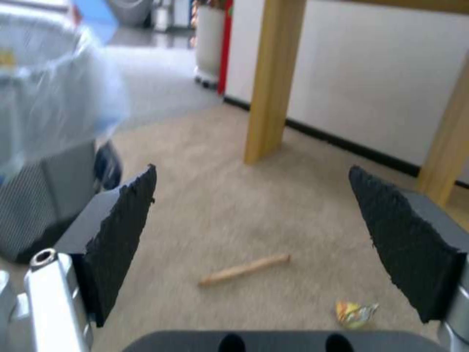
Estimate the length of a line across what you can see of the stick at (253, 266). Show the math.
Actual size ≈ 24.0 cm
Edges: (198, 283), (291, 255)
Size in pixels = √((291 - 198)² + (283 - 255)²) = 97 px
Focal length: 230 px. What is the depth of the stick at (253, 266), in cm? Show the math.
Distance = focal length × actual size / size in pixels = 230 × 24.0 / 97 = 56.9 cm
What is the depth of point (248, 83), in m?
1.648
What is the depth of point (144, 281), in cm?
48.7
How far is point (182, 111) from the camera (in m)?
1.301
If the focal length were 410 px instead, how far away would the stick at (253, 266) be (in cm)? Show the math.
Distance = focal length × actual size / size in pixels = 410 × 24.0 / 97 = 101.4 cm
